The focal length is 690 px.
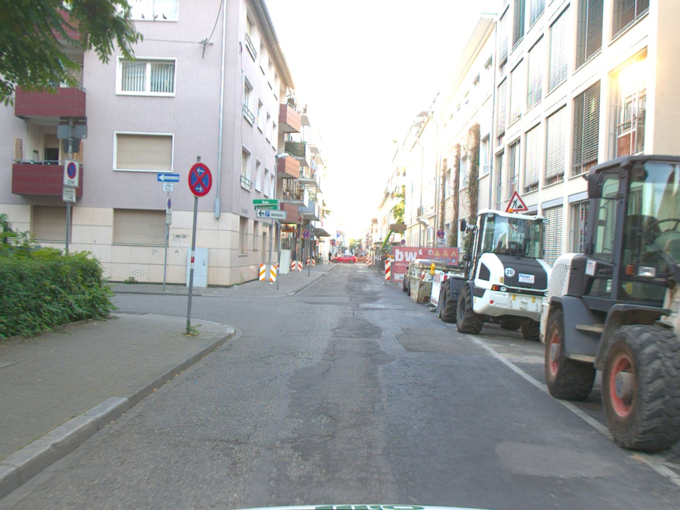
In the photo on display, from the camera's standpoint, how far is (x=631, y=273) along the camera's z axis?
6.73 meters

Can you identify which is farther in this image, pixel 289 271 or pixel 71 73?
pixel 289 271

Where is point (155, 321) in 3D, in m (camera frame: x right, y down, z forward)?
(-4.40, 1.51, 16.36)

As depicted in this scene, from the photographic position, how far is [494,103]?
34644mm

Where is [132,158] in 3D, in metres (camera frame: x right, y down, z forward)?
(-8.05, -3.57, 26.57)

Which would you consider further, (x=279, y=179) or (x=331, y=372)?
(x=279, y=179)

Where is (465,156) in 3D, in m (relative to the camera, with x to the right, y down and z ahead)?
(7.00, -5.29, 38.51)

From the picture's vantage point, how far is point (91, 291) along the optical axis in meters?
13.0

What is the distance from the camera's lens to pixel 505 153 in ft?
104

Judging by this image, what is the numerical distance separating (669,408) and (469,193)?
34072 mm

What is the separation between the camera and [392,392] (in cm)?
832

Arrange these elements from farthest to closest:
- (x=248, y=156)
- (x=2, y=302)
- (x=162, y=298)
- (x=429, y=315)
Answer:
1. (x=248, y=156)
2. (x=162, y=298)
3. (x=429, y=315)
4. (x=2, y=302)

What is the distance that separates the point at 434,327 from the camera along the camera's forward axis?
16447 millimetres

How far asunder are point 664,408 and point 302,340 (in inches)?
337

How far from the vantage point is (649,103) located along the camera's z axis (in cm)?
1618

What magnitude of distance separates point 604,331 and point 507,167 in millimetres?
25049

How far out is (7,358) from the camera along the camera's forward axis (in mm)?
9340

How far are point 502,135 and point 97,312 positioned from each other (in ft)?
79.7

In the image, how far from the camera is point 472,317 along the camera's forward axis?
1402 cm

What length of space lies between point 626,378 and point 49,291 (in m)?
8.55

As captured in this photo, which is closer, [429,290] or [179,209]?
[429,290]

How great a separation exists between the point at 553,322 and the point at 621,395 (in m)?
2.47

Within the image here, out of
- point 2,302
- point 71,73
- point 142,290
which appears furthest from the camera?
point 142,290
